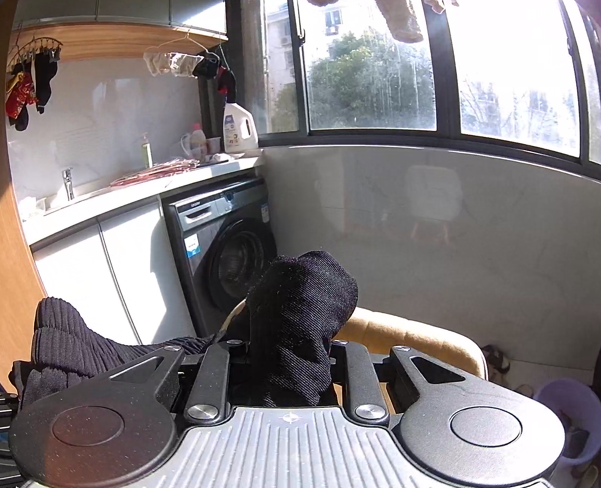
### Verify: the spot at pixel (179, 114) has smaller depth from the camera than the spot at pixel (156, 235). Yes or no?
No.

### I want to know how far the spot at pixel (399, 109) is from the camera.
Roughly 1.20 metres.

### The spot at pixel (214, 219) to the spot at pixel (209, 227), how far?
Roughly 0.06 metres.

